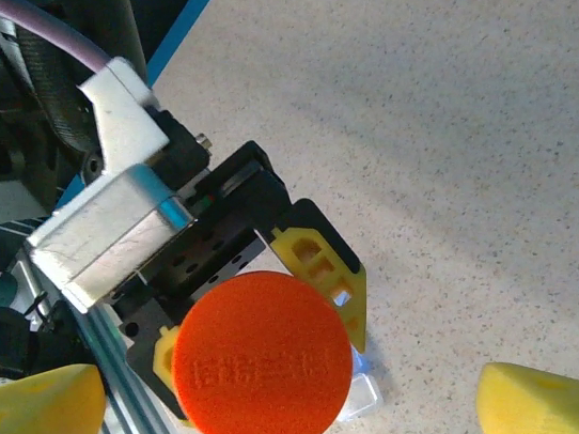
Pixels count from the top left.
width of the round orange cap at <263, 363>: 4.9 centimetres
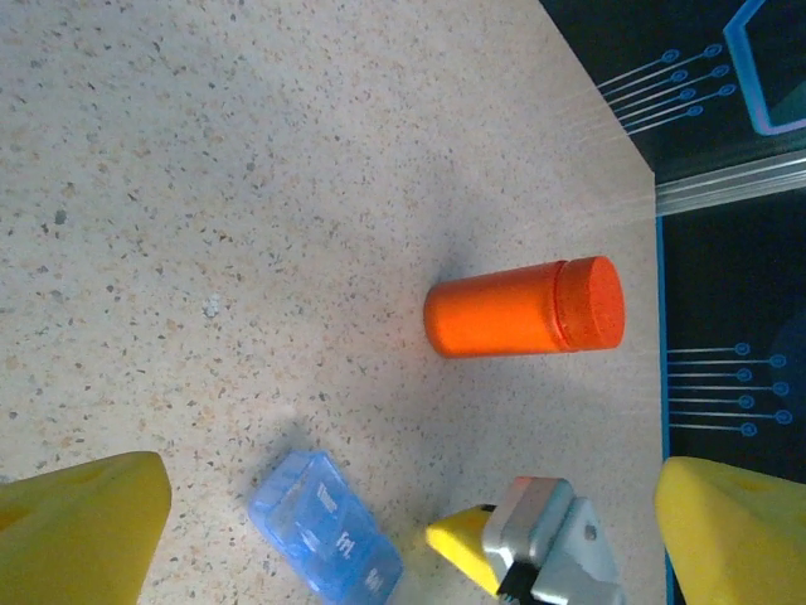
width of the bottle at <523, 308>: 4.9 centimetres
